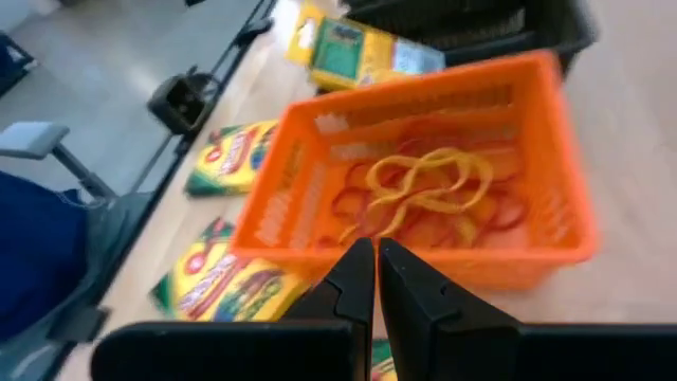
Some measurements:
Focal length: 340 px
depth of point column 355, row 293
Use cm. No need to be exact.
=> 7 cm
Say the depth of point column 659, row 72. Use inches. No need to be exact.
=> 8 in
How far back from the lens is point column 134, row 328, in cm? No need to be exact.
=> 3 cm
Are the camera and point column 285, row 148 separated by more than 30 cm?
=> no
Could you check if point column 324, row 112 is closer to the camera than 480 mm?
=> yes
